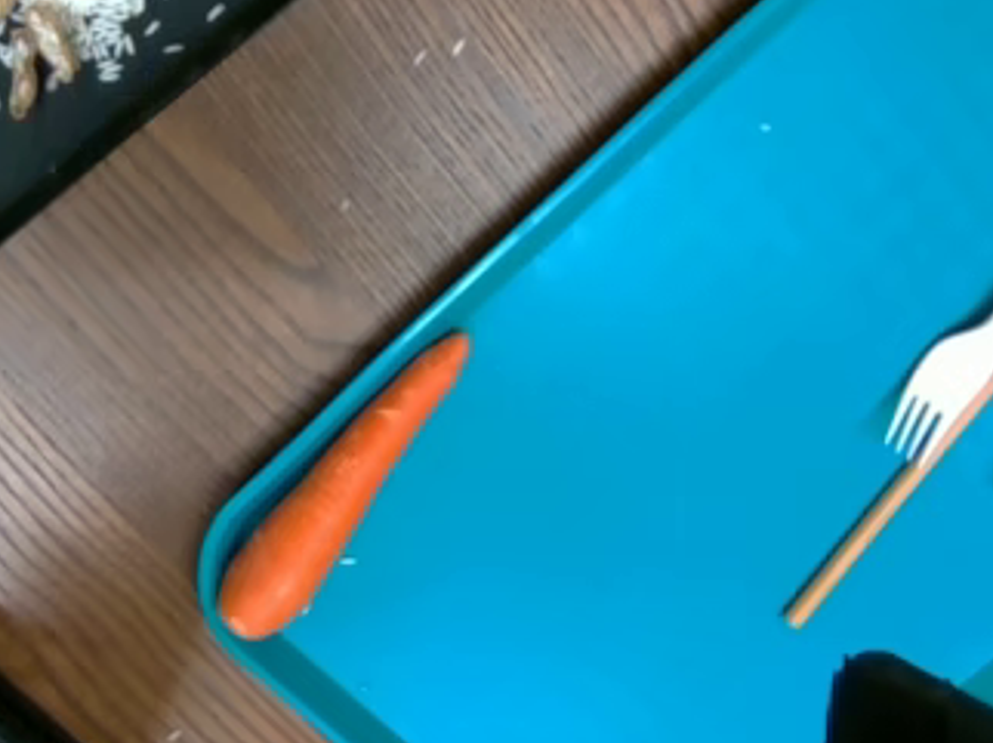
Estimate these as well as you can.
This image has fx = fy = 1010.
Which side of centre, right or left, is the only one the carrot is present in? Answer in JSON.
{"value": "left"}
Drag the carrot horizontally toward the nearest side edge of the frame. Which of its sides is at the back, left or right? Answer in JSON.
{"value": "right"}
